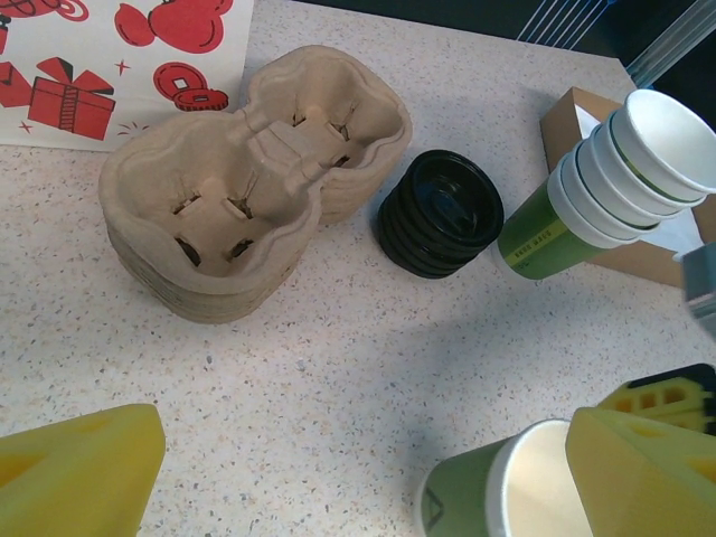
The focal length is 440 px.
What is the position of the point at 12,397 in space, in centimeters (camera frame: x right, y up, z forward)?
(-20.0, -7.5, 25.0)

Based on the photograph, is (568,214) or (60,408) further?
(568,214)

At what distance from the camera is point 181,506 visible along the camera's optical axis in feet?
0.836

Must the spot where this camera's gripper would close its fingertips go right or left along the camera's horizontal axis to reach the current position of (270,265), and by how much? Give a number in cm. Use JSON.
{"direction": "left", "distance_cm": 4.8}

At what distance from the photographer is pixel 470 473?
226 mm

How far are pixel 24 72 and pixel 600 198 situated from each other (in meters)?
0.392

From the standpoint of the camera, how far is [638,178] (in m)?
0.286

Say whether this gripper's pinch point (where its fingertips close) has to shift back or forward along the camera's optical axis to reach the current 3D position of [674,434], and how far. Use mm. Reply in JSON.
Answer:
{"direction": "back", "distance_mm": 18}

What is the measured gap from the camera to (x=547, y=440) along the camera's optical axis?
214 millimetres

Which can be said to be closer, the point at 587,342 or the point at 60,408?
the point at 60,408

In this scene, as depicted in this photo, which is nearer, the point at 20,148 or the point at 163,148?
the point at 163,148

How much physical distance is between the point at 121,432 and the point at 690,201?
0.351 metres

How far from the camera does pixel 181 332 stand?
0.298 metres

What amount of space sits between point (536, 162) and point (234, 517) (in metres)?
0.480

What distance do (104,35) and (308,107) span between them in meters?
0.141

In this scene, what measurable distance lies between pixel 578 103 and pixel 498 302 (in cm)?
30.6

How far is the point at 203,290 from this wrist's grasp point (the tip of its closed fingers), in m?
0.146

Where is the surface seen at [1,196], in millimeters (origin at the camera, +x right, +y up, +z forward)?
(-246, 49, 297)

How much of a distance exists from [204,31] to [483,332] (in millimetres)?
313

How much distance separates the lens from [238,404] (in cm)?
29.0

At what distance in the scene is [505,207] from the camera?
469 mm

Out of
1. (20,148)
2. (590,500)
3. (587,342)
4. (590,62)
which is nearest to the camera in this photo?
(590,500)

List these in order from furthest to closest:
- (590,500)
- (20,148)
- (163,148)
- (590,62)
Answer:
(590,62), (20,148), (163,148), (590,500)

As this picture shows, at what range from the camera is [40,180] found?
31.1 centimetres

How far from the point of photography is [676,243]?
0.515m

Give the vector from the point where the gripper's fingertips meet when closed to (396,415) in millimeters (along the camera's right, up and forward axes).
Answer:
(28, -76, 231)

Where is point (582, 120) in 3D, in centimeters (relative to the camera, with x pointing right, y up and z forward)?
(28.0, 18.4, 53.9)
